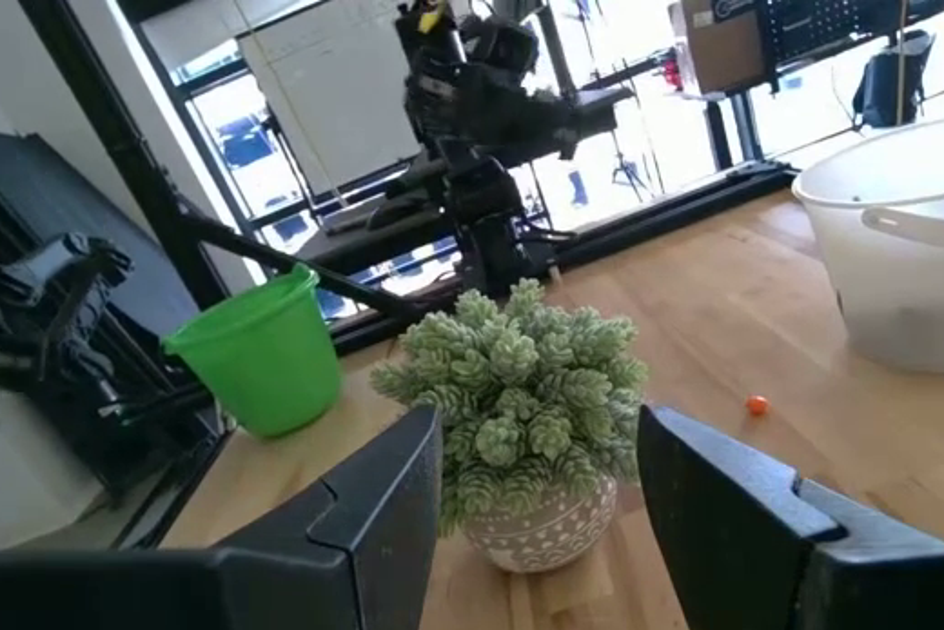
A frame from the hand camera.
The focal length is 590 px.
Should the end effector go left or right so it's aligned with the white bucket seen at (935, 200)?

I'd say right.

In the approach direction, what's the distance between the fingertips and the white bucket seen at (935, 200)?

Around 7.8 in to go.

